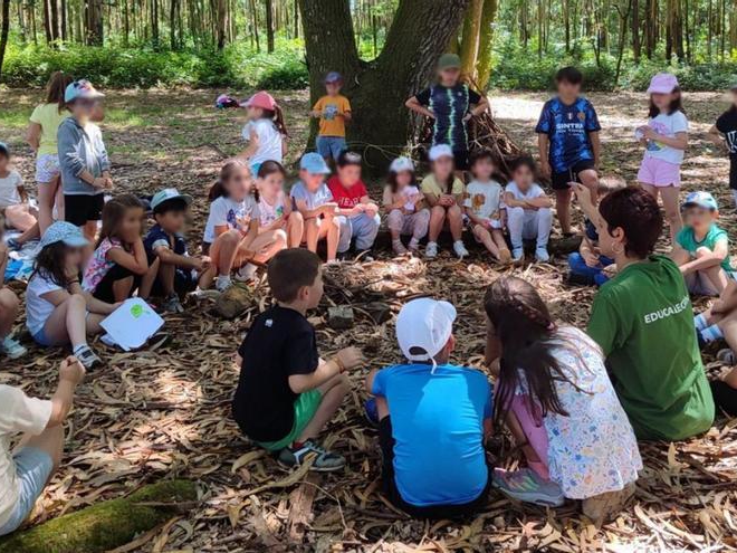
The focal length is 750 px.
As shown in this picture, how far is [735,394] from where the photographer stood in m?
4.13

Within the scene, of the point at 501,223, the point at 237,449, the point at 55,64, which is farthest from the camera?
the point at 55,64

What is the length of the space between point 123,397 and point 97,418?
0.28 metres

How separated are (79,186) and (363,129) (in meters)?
3.55

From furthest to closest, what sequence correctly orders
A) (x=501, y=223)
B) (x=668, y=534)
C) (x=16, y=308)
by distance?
(x=501, y=223)
(x=16, y=308)
(x=668, y=534)

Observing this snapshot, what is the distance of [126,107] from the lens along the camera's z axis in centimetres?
2027

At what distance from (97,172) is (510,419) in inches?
188

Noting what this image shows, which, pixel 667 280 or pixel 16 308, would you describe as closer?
pixel 667 280

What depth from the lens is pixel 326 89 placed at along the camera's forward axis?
8.84 m

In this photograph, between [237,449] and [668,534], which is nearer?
[668,534]

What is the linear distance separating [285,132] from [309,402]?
5094 mm

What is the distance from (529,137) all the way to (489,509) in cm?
1197

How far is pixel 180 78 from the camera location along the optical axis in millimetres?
27503

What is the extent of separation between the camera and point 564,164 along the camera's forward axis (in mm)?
7252

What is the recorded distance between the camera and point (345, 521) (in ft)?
10.9

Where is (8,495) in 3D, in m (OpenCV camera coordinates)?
(-1.43, 0.87, 2.96)

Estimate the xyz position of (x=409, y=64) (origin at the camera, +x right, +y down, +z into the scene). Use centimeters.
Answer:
(47, -246, 875)

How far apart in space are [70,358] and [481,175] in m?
4.75

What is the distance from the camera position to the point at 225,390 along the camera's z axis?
4604 mm

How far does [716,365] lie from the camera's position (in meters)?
4.88

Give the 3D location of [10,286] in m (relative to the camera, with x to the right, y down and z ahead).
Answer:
(-3.05, 0.09, 6.36)

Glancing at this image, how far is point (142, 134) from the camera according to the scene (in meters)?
14.5

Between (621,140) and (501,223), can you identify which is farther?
(621,140)
